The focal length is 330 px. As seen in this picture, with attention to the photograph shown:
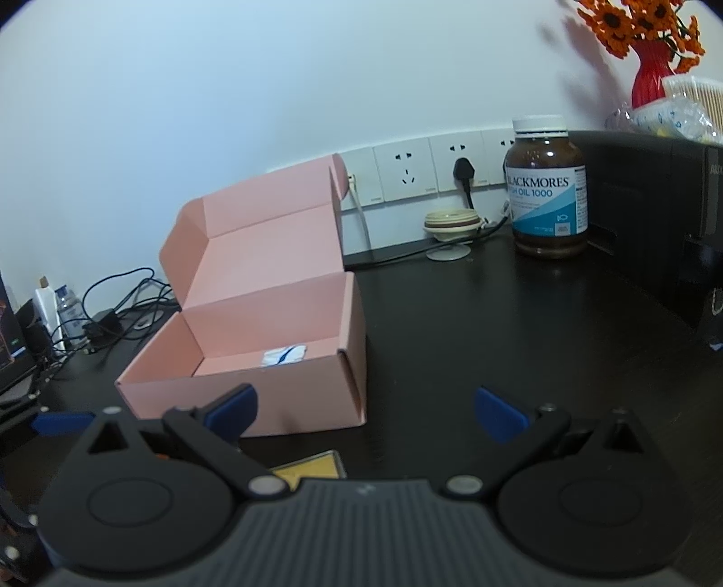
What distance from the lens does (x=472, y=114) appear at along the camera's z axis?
0.43m

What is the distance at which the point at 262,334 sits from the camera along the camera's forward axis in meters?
0.29

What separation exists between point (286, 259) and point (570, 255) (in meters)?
0.30

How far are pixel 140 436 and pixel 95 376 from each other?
412 millimetres

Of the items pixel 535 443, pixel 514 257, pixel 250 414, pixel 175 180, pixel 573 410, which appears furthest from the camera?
pixel 175 180

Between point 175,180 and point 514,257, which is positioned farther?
point 175,180

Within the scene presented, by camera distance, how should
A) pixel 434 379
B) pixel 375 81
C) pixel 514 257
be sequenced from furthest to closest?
pixel 375 81 → pixel 514 257 → pixel 434 379

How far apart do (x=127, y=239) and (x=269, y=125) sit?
0.35 meters

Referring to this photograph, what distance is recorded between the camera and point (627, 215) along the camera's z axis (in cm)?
26.9

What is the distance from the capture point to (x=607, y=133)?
0.874 ft

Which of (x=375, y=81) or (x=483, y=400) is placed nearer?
(x=483, y=400)

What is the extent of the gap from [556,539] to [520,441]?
34 mm

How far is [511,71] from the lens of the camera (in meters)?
0.39

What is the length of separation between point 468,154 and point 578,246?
0.23 meters

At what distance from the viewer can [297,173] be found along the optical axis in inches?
13.19

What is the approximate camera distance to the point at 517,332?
241 millimetres

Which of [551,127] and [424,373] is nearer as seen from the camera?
[424,373]

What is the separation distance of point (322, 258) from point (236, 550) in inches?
9.98

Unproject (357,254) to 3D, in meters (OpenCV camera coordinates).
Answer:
(-0.008, -0.081, 0.512)

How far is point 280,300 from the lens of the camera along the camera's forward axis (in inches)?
10.88

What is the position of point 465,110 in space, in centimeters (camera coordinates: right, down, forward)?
(15.7, -30.1, 42.9)

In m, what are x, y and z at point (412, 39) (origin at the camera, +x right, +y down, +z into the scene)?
(0.076, -0.407, 0.383)

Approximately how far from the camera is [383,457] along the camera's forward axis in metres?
0.17
